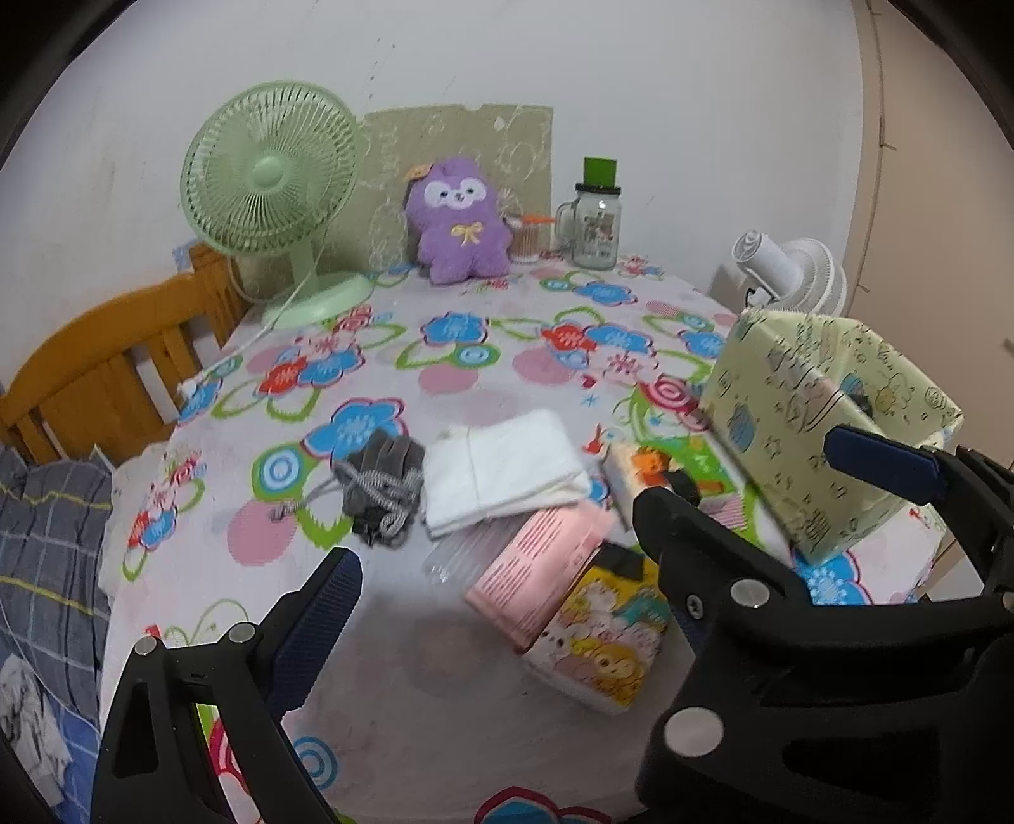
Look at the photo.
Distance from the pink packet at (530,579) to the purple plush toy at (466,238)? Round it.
approx 47 centimetres
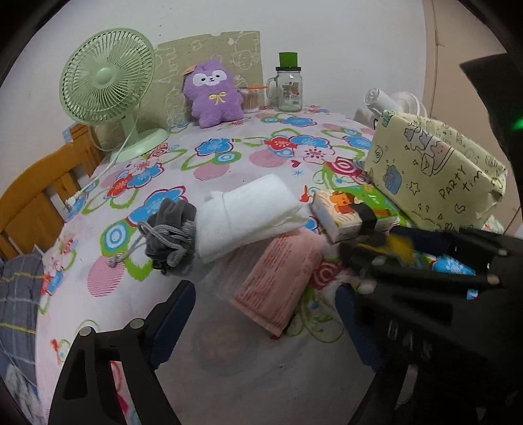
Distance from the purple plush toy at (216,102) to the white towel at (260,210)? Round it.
approx 42 centimetres
